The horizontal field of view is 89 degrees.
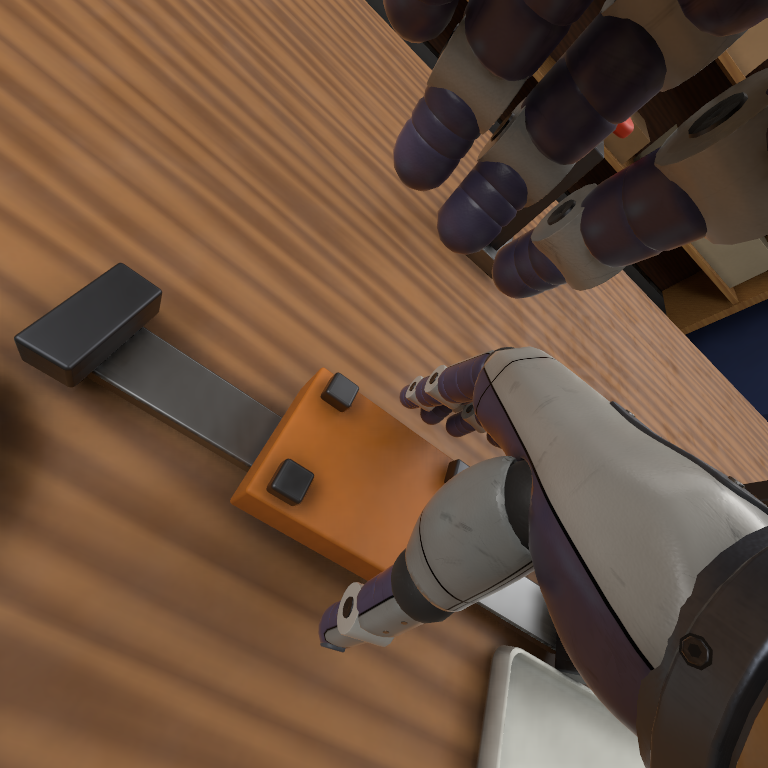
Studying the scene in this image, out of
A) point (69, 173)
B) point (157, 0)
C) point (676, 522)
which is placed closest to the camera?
point (676, 522)

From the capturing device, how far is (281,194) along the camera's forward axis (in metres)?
0.32

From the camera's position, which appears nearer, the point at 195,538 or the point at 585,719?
the point at 195,538

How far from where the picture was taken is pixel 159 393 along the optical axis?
19.9 centimetres

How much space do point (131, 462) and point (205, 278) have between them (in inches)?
4.91

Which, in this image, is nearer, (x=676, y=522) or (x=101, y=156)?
(x=676, y=522)

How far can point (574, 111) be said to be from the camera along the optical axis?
6.6cm

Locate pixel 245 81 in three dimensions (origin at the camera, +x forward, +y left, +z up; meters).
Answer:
(0.354, 0.127, 0.278)

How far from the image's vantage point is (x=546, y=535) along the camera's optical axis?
7.7 centimetres

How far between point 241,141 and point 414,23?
1.054ft

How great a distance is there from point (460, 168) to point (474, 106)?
0.53 m

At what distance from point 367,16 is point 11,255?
2.015 ft

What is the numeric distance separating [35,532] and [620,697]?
8.33 inches

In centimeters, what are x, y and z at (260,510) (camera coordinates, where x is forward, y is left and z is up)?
(18.3, 5.9, -6.0)

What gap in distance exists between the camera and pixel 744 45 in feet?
6.04

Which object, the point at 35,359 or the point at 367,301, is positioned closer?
the point at 35,359

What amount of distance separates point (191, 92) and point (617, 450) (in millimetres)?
397

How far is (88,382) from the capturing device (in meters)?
0.20

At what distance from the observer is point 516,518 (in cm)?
9.0

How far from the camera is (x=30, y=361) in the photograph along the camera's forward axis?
0.17 metres

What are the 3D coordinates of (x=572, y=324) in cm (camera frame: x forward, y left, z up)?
(52.4, -25.6, 8.1)

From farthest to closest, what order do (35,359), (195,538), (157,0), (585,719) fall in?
(157,0), (585,719), (195,538), (35,359)

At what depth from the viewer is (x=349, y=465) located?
0.661ft
